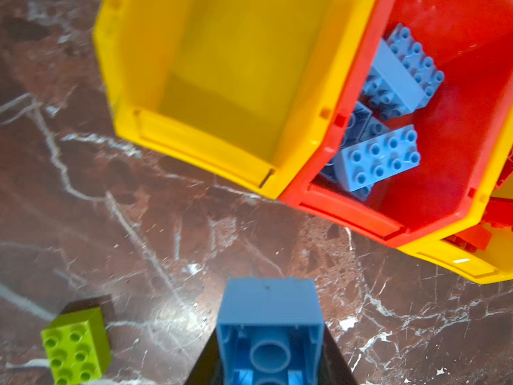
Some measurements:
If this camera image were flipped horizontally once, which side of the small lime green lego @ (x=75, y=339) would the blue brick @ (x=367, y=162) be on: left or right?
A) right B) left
B) left
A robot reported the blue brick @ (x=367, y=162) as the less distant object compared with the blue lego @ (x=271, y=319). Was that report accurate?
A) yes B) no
B) no
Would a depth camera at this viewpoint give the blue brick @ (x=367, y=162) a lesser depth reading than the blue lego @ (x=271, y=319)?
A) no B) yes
A) no
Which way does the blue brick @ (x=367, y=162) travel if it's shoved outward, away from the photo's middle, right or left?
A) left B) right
B) right
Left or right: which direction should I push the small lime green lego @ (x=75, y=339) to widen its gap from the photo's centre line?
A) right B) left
B) left
